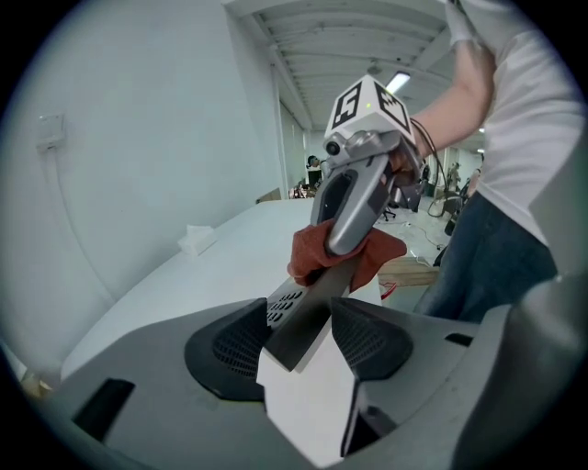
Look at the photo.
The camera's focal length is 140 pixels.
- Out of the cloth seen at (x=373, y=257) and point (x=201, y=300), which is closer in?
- The cloth seen at (x=373, y=257)
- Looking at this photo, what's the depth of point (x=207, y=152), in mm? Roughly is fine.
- 564 mm
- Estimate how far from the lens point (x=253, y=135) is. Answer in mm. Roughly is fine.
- 967 mm
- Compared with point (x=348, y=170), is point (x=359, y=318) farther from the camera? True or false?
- False
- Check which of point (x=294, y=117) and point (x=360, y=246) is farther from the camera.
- Point (x=294, y=117)
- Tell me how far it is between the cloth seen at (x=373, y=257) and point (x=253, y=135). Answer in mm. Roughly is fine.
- 1258 mm
